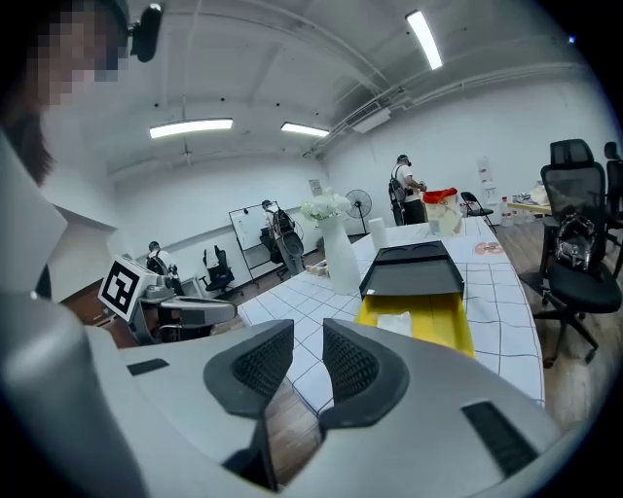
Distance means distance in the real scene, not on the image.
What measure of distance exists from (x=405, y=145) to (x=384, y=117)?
2.640 feet

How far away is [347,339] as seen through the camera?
80 millimetres

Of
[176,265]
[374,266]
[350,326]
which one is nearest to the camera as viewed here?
[350,326]

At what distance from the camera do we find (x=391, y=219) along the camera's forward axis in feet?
11.654

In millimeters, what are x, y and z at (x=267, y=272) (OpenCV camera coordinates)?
(-1058, 627, 3482)

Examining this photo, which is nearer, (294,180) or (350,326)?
(350,326)

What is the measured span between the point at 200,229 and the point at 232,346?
360.7cm

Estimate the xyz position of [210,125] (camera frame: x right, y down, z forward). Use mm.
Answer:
(-1476, -1794, 1555)

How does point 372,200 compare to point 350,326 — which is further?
point 372,200

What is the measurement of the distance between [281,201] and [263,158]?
1.353 m

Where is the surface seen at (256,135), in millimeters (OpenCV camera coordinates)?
(-1269, -2618, 2860)

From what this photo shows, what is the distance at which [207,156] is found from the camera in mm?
2682

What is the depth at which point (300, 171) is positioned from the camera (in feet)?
13.842

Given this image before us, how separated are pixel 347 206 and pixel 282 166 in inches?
166.86

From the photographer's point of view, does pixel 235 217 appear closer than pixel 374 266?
No

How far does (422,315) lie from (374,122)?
4.116 m

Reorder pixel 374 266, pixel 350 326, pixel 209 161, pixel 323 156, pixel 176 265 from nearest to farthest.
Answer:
1. pixel 350 326
2. pixel 374 266
3. pixel 176 265
4. pixel 209 161
5. pixel 323 156

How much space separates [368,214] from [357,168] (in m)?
1.366

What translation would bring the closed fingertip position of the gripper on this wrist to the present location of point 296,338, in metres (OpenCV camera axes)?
(-0.026, 0.162, 0.204)

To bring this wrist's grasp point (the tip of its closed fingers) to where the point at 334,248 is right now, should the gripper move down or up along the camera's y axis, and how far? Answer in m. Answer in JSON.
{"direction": "up", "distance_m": 0.049}

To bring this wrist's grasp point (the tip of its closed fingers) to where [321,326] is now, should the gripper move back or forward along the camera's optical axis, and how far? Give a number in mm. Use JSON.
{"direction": "forward", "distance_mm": 225}

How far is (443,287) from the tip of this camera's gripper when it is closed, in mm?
281

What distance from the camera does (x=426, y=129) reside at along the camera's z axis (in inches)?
85.81

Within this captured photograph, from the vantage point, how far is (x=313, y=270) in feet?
2.245

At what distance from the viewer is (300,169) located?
422.3 centimetres

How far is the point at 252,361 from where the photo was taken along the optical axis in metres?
0.064

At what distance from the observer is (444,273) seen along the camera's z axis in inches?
9.97
